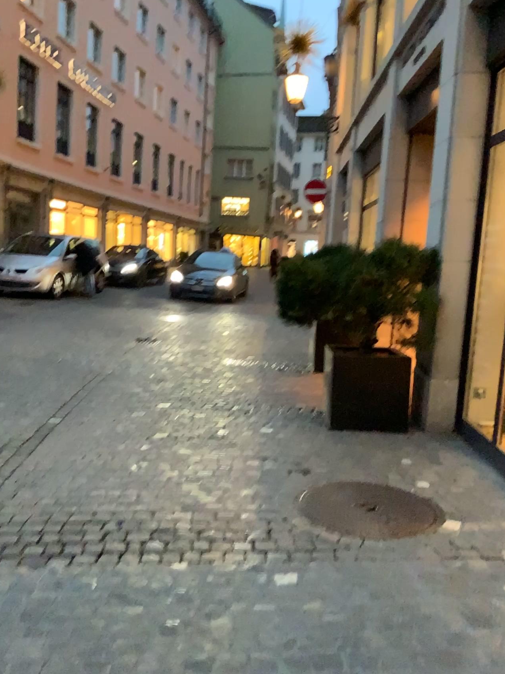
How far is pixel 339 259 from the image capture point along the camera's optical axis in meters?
4.79

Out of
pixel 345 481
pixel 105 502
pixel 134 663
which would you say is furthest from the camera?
pixel 345 481

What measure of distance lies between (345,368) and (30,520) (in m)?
2.58

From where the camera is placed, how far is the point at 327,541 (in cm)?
298

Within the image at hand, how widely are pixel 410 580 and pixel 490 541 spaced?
0.62m

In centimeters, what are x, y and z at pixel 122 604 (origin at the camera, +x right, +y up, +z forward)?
(-48, -99, 235)

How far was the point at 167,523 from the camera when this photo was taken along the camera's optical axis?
122 inches

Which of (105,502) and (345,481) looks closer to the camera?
(105,502)

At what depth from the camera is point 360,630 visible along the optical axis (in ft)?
7.40

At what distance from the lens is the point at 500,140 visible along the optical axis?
444 cm

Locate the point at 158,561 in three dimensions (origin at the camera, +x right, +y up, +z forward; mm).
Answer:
(-402, -962, 2699)

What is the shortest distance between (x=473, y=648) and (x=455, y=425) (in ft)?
9.16

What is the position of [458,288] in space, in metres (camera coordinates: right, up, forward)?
(1.53, 0.36, 4.70)

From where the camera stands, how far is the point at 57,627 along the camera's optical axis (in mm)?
2187

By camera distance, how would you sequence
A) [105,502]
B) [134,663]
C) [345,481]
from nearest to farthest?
[134,663] < [105,502] < [345,481]

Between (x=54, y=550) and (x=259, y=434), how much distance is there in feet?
7.23

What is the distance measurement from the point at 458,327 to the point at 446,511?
1755 millimetres

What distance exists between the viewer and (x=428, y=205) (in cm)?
476

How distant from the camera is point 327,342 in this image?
4.84m

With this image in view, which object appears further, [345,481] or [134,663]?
[345,481]

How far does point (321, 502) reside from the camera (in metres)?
3.43

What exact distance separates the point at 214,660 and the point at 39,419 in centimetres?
321

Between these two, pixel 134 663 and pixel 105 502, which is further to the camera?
pixel 105 502
